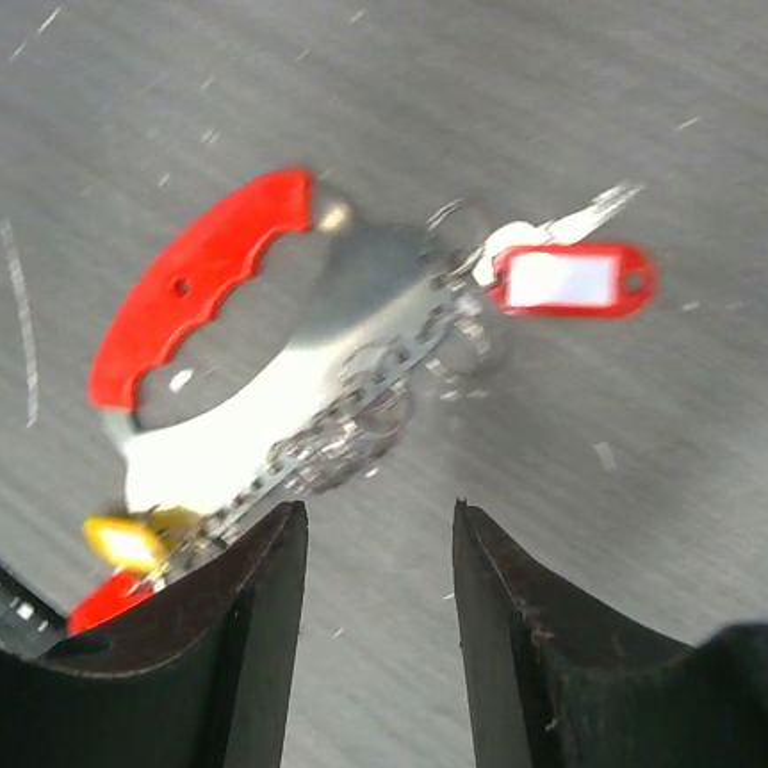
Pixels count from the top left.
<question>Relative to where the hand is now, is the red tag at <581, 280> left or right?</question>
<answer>For the red tag at <581, 280>, it's right.</answer>
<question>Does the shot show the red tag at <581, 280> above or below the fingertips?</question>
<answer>In the shot, the red tag at <581, 280> is above the fingertips.</answer>
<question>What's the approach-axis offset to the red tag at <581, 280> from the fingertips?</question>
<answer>Roughly 8.8 centimeters.</answer>
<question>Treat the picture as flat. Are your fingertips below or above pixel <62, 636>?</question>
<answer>In the picture, the fingertips are above pixel <62, 636>.</answer>
